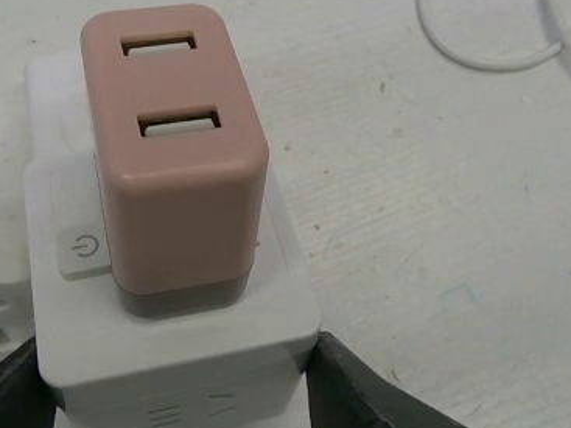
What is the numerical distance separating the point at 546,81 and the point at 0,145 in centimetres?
20.5

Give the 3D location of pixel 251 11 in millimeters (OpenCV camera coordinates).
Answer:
(-14, -76, 233)

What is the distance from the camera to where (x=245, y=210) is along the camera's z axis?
97 millimetres

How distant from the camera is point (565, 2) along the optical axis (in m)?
0.257

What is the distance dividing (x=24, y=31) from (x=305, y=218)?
12.3 cm

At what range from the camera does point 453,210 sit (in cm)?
22.5

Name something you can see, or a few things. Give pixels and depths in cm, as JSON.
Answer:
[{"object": "socket", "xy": [173, 333], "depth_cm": 11.6}, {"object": "pink plug", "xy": [173, 154], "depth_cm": 8.9}]

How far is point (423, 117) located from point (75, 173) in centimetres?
14.3

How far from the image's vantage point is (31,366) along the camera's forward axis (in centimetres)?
11.8

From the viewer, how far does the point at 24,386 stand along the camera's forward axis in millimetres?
111

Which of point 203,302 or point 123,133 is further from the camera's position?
point 203,302

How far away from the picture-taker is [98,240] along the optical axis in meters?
0.123

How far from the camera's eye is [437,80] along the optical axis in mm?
238

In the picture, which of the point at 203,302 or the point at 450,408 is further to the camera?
the point at 450,408

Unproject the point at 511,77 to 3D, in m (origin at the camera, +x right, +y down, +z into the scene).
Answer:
(0.085, -0.052, 0.244)

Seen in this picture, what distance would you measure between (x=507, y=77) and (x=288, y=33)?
86mm

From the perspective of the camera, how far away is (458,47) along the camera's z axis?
24.3 cm

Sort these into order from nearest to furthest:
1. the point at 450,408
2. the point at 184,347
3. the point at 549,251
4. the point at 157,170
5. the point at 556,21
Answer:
the point at 157,170 → the point at 184,347 → the point at 450,408 → the point at 549,251 → the point at 556,21
